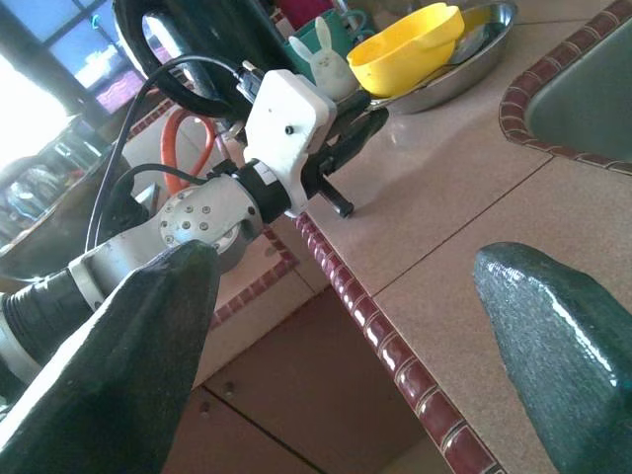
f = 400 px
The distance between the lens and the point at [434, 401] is 16.9 cm.
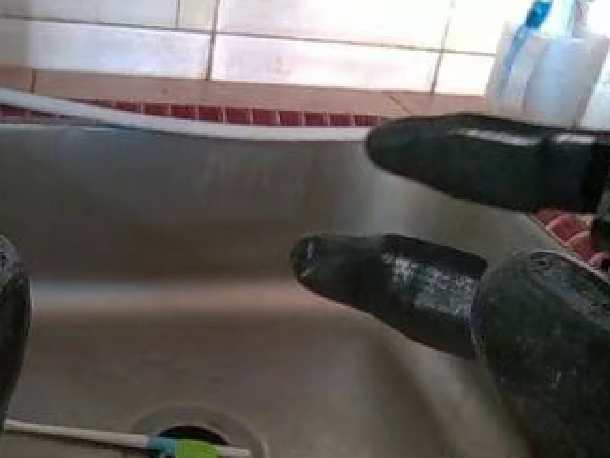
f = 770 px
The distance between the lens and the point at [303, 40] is 57.6 cm.
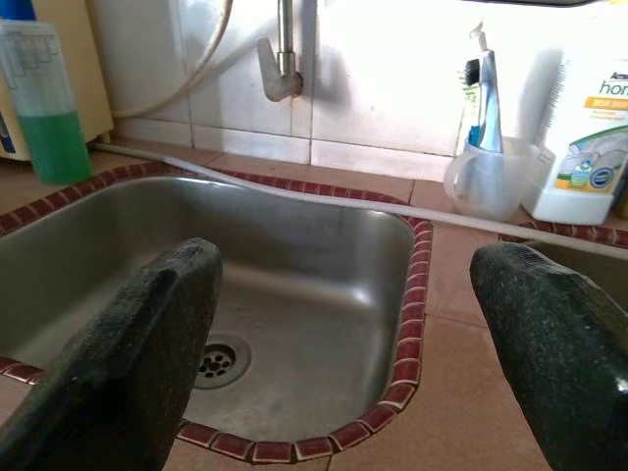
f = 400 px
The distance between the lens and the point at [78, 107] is 51.4 cm.
